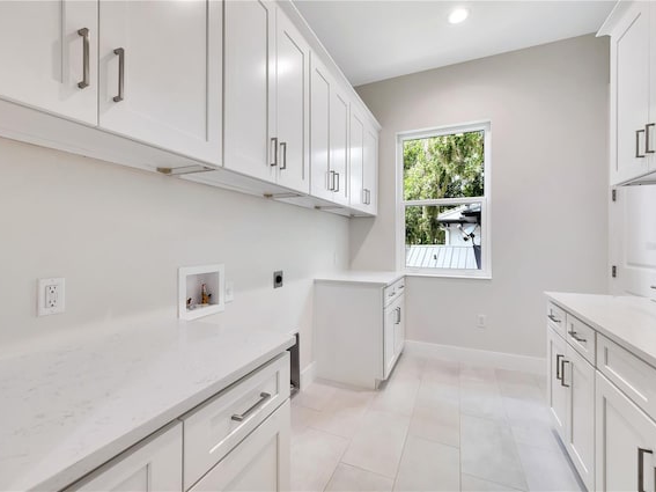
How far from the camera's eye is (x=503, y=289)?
9.85 feet

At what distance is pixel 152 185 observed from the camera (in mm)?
1285

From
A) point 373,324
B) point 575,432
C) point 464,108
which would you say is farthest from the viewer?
point 464,108

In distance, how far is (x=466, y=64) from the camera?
310 cm

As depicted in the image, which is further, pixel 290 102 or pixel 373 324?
pixel 373 324

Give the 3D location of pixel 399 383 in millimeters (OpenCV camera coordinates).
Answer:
(594, 1153, 2600)

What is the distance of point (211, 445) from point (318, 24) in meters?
2.90

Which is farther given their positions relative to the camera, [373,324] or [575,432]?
[373,324]

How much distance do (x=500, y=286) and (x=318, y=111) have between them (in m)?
2.35

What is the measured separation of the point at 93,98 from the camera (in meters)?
0.77

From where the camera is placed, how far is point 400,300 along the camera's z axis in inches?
123

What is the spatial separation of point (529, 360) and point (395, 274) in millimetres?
1417

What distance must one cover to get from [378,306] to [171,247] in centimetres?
164

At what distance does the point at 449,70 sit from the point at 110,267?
3.43m

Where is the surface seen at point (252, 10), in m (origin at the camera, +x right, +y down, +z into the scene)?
(-0.34, -1.04, 1.35)

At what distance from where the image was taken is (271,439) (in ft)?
3.28

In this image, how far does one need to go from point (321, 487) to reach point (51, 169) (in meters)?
1.76

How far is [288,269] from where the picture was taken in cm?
228

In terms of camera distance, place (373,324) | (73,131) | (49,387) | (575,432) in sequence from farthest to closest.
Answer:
(373,324), (575,432), (73,131), (49,387)

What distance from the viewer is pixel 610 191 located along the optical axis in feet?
8.75

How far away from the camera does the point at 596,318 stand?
53.5 inches

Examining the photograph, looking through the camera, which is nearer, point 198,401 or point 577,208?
point 198,401

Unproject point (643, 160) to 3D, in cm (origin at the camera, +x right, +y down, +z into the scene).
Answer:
(150, -41, 152)
